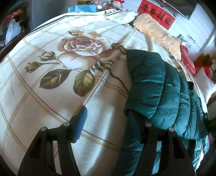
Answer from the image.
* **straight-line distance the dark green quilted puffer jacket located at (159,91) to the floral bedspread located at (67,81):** 16 centimeters
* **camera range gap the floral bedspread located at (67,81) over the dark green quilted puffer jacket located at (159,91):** 3 centimeters
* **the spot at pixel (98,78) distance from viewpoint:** 16 centimeters
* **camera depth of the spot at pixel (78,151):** 9 centimeters
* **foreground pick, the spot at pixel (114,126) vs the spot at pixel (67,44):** The spot at pixel (114,126)
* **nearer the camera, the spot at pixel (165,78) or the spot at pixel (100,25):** The spot at pixel (165,78)
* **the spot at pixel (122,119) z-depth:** 13 centimeters
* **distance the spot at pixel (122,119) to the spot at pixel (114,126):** 2 centimeters
